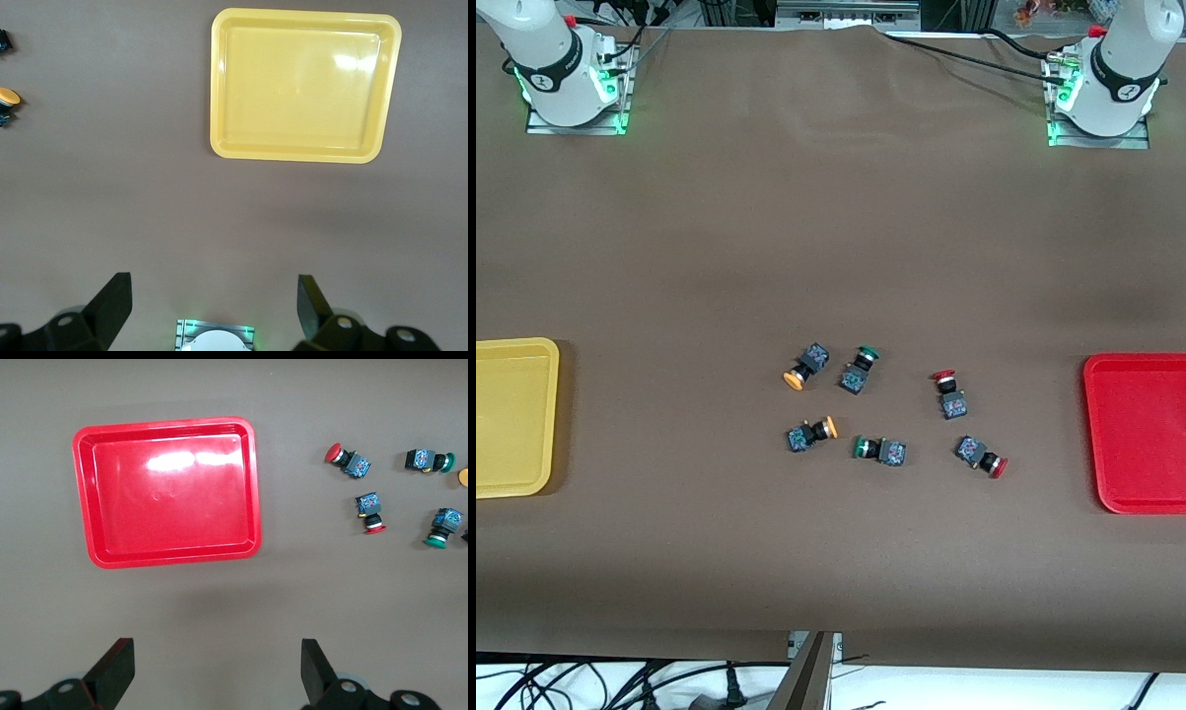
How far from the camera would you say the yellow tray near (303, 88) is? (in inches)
21.4 inches
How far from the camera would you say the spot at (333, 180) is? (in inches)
23.4 inches
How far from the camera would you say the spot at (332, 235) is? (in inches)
24.8 inches
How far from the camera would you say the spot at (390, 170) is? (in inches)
23.1 inches
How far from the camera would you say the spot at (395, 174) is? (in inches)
23.2 inches
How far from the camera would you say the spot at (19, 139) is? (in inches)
22.9 inches
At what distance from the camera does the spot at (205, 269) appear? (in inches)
26.0 inches
